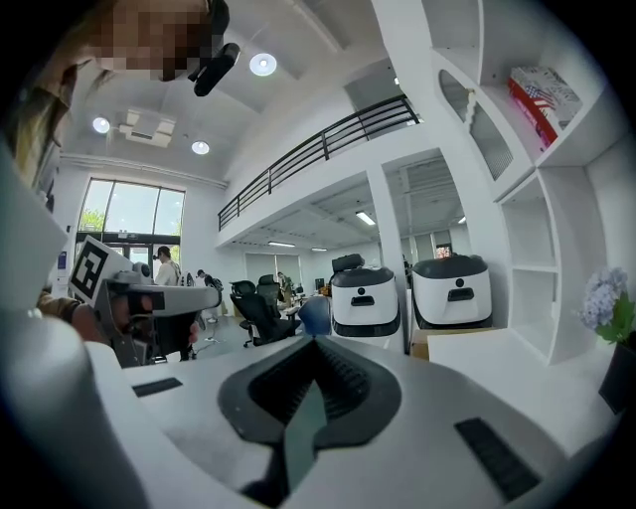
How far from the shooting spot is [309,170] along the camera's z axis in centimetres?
232.8

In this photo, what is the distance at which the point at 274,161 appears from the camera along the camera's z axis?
122.32 inches

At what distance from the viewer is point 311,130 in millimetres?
2552

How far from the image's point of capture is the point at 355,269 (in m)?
1.106

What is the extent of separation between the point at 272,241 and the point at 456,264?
4.951 m

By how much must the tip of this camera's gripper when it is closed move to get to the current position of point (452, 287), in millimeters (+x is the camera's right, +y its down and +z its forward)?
(803, 123, 592)

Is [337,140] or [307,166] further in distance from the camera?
[307,166]

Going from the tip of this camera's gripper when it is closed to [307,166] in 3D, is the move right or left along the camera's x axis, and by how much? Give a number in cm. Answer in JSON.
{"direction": "left", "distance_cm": 18.6}

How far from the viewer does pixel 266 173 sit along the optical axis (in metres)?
3.268

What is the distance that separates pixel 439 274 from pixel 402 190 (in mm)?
2531

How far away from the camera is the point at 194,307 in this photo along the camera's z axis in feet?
0.440

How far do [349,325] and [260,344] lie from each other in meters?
1.008

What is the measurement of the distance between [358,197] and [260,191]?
2311 mm

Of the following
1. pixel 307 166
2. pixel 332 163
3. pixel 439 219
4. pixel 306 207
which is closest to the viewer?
pixel 332 163

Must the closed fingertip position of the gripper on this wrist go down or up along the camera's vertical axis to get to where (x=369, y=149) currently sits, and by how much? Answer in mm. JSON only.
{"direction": "up", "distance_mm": 1557}

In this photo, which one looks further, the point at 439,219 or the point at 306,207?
the point at 439,219

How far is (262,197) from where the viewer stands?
3260mm

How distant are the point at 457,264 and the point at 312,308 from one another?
1.380m

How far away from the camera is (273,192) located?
111.93 inches

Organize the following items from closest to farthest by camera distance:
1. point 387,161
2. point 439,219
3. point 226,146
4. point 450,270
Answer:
point 450,270
point 387,161
point 226,146
point 439,219

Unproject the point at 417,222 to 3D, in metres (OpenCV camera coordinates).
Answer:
(3.662, -1.315, 4.806)

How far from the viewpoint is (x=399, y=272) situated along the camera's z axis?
1542 millimetres

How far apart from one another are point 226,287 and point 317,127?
5284 millimetres

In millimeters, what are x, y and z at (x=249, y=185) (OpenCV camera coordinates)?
(-1815, -1943, 3566)

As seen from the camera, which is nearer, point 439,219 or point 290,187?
point 290,187

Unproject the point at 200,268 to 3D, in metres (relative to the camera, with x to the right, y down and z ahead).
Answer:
(-3.750, 0.346, 4.048)

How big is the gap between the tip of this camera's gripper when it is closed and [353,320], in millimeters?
1045
